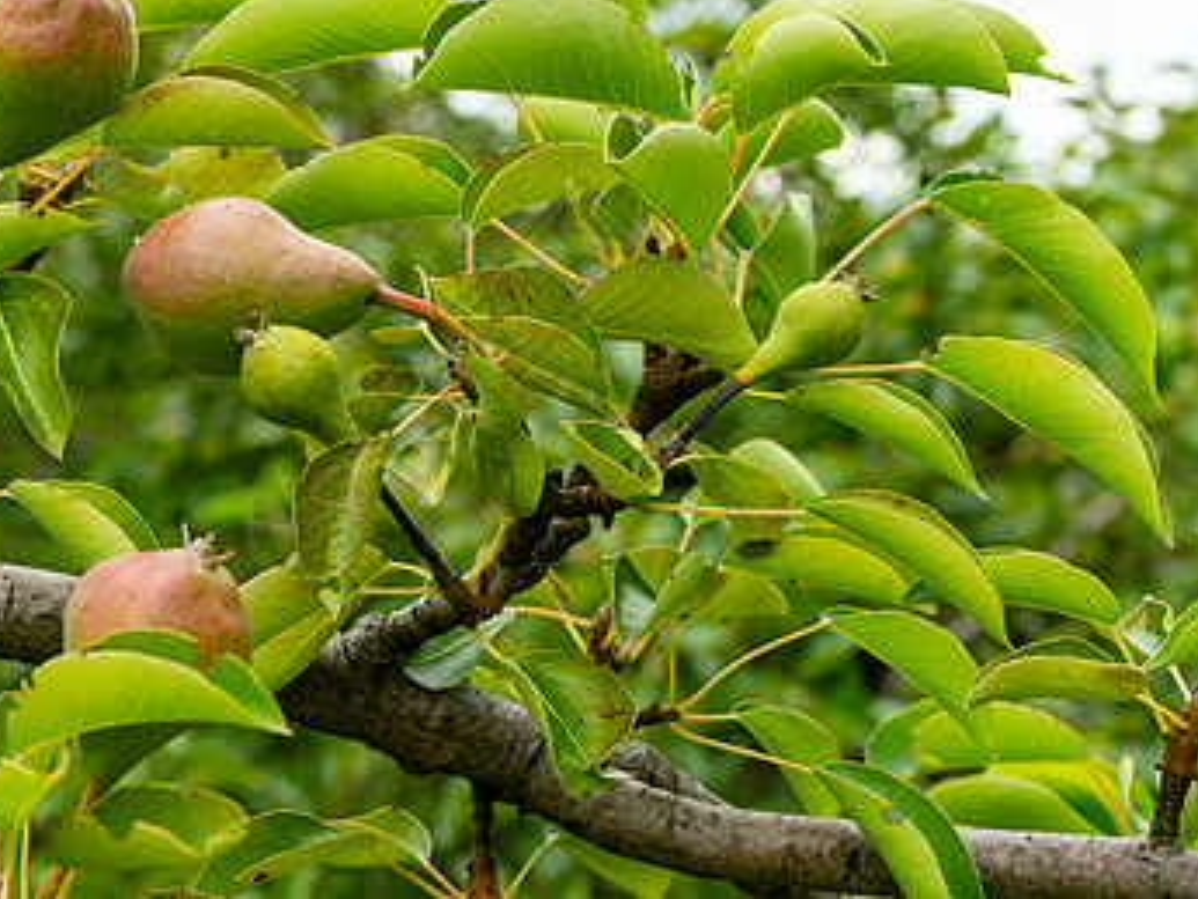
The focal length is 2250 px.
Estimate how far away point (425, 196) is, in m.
0.576
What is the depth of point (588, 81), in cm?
51.3
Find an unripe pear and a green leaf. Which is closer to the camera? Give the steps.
Unripe pear: pixel (237, 279), depth: about 50.0 cm
Green leaf: pixel (133, 695), depth: about 42.8 cm
Depths: 42.8 < 50.0
Closer to the camera: green leaf
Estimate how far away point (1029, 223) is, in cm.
54.5
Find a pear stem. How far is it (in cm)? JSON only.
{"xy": [425, 314], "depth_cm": 52.3}
